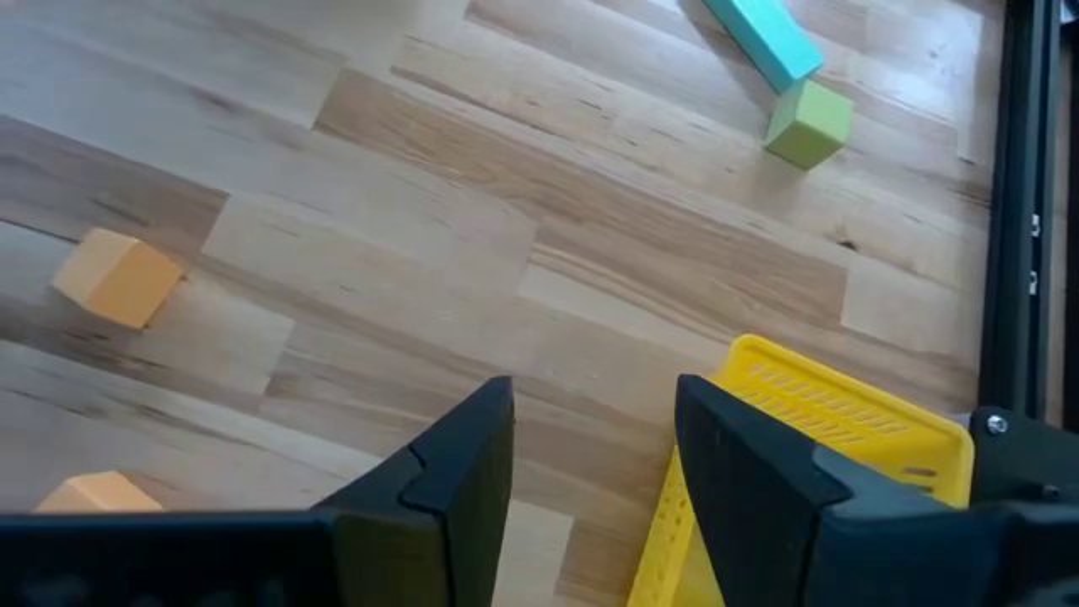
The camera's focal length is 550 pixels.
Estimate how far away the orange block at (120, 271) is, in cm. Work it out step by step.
Physical size ≈ 3.1 cm
Endpoints: (93, 312), (141, 243)
Size in pixels = sqrt((141 - 93)^2 + (312 - 243)^2) = 84 px
Depth = focal length * physical size / size in pixels = 550 * 3.1 / 84 = 20.3 cm
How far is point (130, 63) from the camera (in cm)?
25.3
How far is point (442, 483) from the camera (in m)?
0.07
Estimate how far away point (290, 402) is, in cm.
23.5
